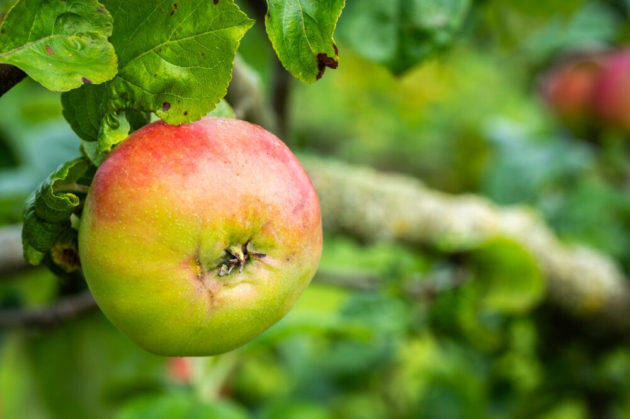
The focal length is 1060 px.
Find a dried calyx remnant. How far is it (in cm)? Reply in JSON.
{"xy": [239, 258], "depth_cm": 32.0}
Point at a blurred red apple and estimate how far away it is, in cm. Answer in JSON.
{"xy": [574, 88], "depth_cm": 92.7}
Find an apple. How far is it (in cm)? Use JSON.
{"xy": [200, 236], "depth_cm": 31.3}
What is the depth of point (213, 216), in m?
0.31
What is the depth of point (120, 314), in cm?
31.5
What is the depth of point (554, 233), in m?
0.89
